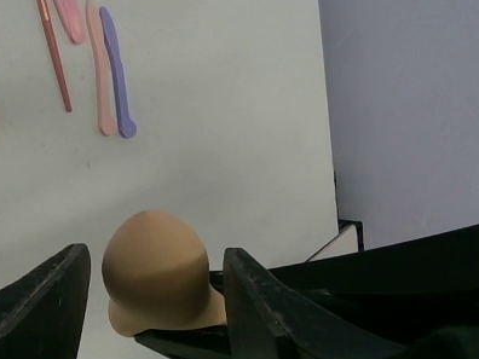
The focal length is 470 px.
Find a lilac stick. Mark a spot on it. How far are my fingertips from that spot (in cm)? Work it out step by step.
Where the fingertips would meet: pixel (156, 254), depth ≈ 14.9 cm
Lilac stick: pixel (116, 73), depth ≈ 38.2 cm
Forward = object depth - fingertip depth = 38.2 - 14.9 = 23.3 cm
Right of the fingertips ≈ -4.1 cm
Down from the fingertips ≈ -12.0 cm
Straight-line distance = √(forward² + right² + down²) = √(23.3² + (-4.1)² + (-12.0)²) = 26.5 cm
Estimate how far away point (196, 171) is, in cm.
46.6
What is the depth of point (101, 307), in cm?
39.7
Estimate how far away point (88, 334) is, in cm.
39.0
